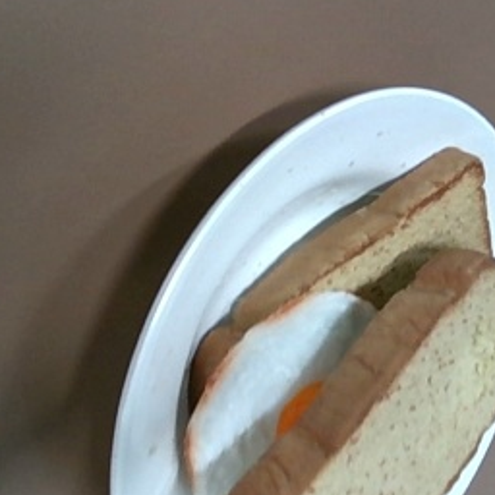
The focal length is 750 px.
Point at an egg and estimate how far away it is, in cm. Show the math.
Pixel: (265, 383)
Endpoints: (189, 484), (333, 292)
Span in the image = √((333 - 189)² + (484 - 292)²) = 240 px
Actual span ≈ 8.1 cm
Distance from the camera = focal length · actual span / span in the image = 750 · 8.1 / 240 = 25.3 cm
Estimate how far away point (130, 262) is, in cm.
23.3
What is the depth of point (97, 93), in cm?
21.1
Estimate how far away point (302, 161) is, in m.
0.233
